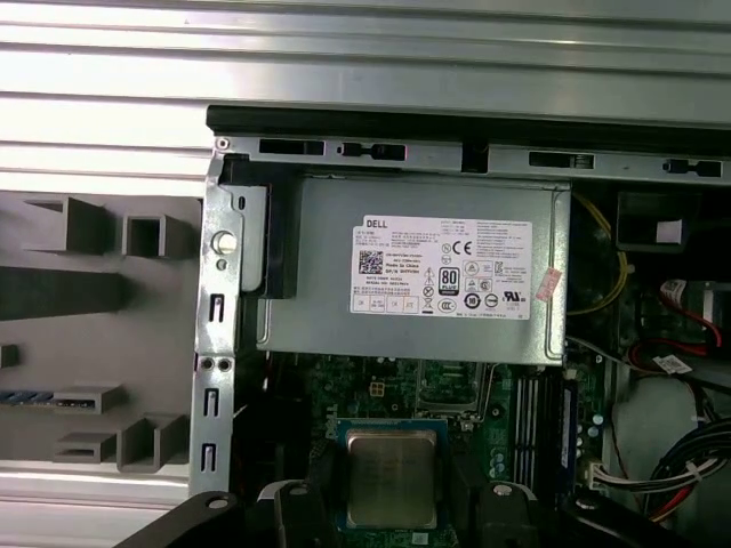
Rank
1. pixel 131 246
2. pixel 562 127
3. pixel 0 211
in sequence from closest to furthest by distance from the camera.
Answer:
pixel 562 127
pixel 131 246
pixel 0 211

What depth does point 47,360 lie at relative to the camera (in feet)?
1.140

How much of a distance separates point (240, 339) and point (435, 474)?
0.092m

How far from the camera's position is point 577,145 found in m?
0.183

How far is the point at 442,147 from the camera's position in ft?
0.611

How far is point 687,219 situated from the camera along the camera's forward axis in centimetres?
19.6

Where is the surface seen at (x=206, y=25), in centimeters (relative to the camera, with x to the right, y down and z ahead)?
(-12.8, -20.4, 35.9)

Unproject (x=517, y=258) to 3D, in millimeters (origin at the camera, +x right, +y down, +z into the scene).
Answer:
(66, -9, 195)

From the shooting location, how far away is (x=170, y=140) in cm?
35.7

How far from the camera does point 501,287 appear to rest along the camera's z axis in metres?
0.195

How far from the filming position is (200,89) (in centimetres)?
35.8

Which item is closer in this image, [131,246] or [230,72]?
[131,246]

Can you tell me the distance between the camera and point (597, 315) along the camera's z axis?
345 mm

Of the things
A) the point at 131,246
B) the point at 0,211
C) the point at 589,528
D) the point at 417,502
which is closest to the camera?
the point at 589,528

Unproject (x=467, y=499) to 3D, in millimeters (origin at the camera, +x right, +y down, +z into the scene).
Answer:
(25, 55, 112)

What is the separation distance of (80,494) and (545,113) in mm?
472

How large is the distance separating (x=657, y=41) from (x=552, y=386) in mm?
285

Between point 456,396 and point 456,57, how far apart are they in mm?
264

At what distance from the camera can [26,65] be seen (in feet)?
1.183

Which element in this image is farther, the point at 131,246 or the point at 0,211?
the point at 0,211

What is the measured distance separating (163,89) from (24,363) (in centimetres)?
24.1

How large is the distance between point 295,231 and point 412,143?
0.062 m

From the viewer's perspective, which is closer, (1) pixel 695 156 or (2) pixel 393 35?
(1) pixel 695 156
